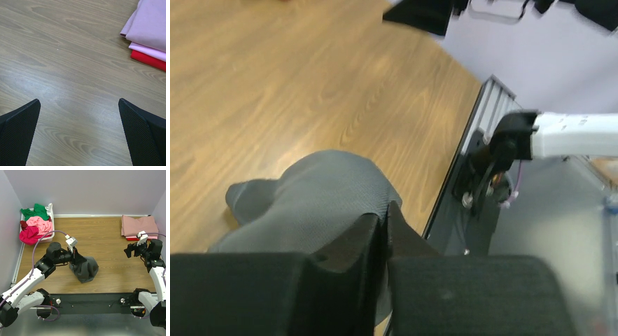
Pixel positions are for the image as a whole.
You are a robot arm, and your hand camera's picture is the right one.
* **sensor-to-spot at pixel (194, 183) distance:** 315 mm.
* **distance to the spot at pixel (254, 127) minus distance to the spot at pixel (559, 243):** -228 mm.
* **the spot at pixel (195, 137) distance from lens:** 335 mm.
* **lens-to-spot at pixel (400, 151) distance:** 489 mm.
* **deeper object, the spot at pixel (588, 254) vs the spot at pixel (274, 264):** The spot at pixel (588, 254).
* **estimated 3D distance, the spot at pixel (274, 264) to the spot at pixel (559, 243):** 700 mm.
